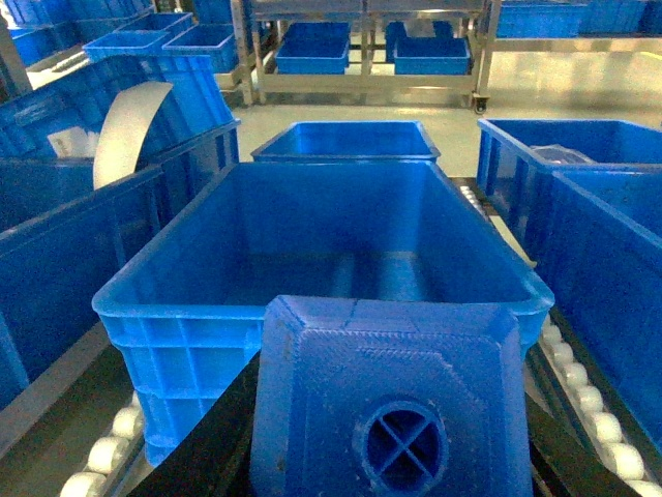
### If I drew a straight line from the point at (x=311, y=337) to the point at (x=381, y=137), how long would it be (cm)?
106 cm

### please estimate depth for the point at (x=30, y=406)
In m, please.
0.39 m

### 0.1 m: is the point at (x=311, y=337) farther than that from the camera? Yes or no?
no

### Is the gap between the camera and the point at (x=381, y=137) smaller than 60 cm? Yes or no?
no

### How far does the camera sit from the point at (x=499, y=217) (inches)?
35 in

